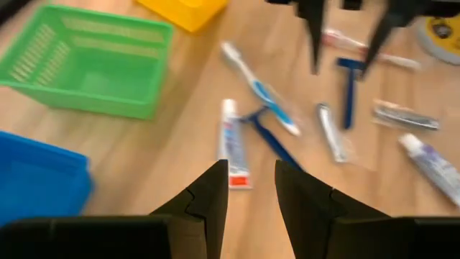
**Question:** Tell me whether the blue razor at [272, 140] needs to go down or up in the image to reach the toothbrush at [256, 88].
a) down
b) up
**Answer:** b)

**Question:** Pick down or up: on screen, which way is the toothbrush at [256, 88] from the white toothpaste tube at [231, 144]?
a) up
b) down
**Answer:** a)

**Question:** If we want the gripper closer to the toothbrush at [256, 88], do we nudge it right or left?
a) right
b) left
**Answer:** a)

